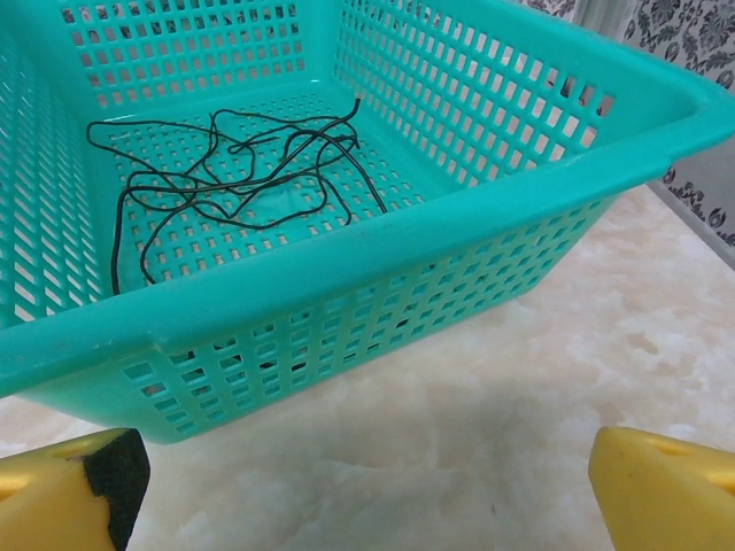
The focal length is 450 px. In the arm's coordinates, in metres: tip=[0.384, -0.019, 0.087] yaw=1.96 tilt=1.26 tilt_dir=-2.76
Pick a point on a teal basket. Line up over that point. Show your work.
Teal basket: pixel (507, 123)
Where the gripper would land: below the image
Offset right in the image: about 0.073 m
Offset up in the image: about 0.182 m
Image right, in the arm's axes = (cos(yaw), sin(yaw)) = (cos(1.96), sin(1.96)) = (-0.379, 0.925)
Image up, in the arm's axes = (-sin(yaw), cos(yaw)) = (-0.925, -0.379)
Move = offset right * image right + offset up * image up = 0.073 * (-0.379, 0.925) + 0.182 * (-0.925, -0.379) = (-0.196, -0.001) m
New position = tip + move = (0.384, -0.019) + (-0.196, -0.001) = (0.188, -0.020) m
Length of the move = sqrt((-0.196)^2 + (-0.001)^2) = 0.196 m
Lined up already (within 0.02 m)? 0.196 >= 0.02, so no
